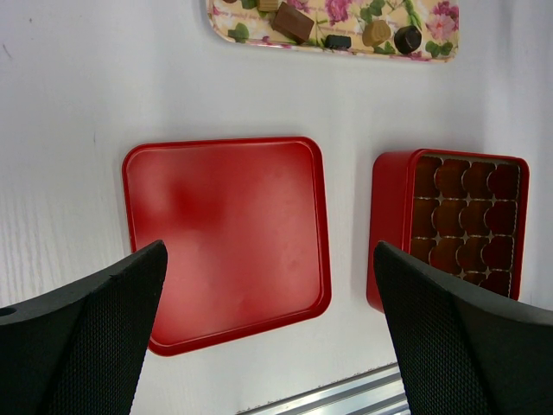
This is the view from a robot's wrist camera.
Is the red box at column 450, row 207 within a radius of 14 inches around the gripper fingertips?
Yes

Find: distance between gripper tips and the floral tray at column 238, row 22. Give it in inches.
9.6

sideways move needed to align with the red lid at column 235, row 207 (inches)?
1.4 left

tcp to the red lid along the approach axis, how far
Give it in inches.
4.9

